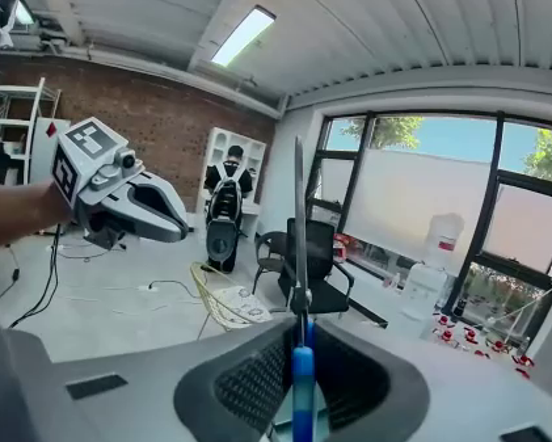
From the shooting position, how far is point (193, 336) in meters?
1.555

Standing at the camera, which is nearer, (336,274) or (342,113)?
(336,274)

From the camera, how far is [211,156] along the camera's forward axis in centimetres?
376.0

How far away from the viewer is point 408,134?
7.693 feet

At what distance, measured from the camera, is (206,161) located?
3.797m

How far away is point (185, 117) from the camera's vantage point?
3585 millimetres

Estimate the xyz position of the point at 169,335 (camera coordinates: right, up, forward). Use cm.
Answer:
(-93.8, -97.1, 150.0)

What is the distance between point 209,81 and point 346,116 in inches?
106.10

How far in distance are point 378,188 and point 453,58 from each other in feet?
6.646

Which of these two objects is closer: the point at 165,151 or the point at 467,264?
the point at 467,264

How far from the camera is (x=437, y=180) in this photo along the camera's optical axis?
201.9 centimetres

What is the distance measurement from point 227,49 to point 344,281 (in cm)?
335.7

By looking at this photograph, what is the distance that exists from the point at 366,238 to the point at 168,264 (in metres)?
2.984

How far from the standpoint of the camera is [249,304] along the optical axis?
4.494ft

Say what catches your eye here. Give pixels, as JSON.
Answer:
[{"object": "scissors", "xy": [302, 386]}]

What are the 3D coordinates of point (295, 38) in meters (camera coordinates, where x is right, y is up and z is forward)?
(0.179, 2.387, 2.033)

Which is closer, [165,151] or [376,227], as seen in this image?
[376,227]

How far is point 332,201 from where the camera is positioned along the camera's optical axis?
3542 mm
